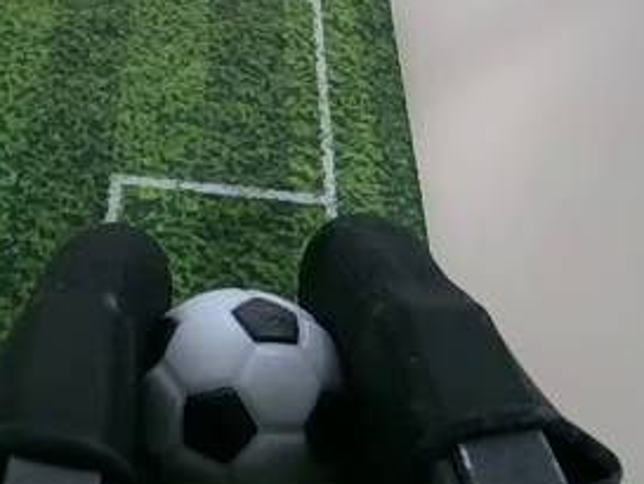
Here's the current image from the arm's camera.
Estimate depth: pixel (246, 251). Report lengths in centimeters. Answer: Somewhere near 12.4 cm.
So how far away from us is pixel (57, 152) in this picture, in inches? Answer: Looks like 5.1 in.
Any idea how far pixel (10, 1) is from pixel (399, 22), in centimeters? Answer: Roughly 6.6 cm.
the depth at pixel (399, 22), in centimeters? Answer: Around 16.3 cm.
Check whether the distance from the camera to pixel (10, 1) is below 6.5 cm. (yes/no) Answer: no
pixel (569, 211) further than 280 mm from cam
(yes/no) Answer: no
